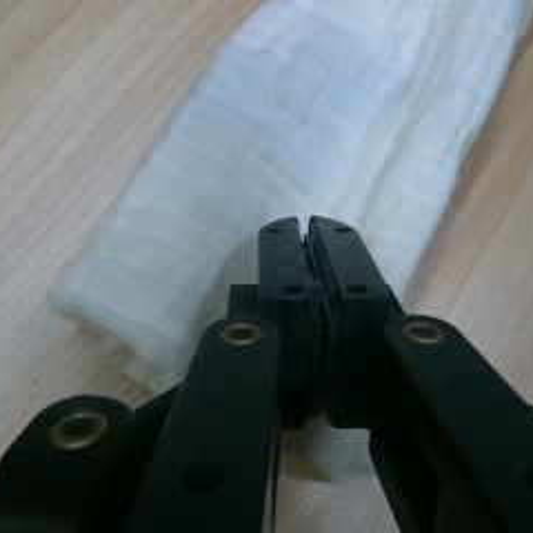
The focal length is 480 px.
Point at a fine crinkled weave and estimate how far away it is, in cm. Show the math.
Pixel: (332, 143)
Opposite edges: (194, 91), (424, 251)
Size in the image = sqrt((424 - 194)^2 + (251 - 91)^2) = 280 px
Real size: about 7.7 cm
Distance from the camera = focal length * real size / size in the image = 480 * 7.7 / 280 = 13.2 cm
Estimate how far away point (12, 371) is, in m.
0.11
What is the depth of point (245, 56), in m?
0.14
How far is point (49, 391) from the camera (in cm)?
10.7
